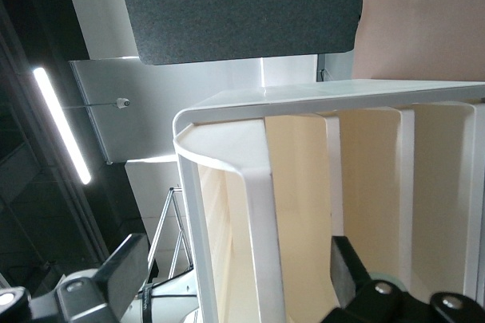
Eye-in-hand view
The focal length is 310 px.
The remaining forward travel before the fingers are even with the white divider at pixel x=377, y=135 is 143 mm.
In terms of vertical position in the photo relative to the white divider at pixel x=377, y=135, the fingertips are further down.
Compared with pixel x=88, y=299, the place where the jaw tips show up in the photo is higher.
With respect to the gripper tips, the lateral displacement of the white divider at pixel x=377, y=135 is 127 mm to the right.
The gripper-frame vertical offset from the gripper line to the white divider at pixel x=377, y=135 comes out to 49 mm up.
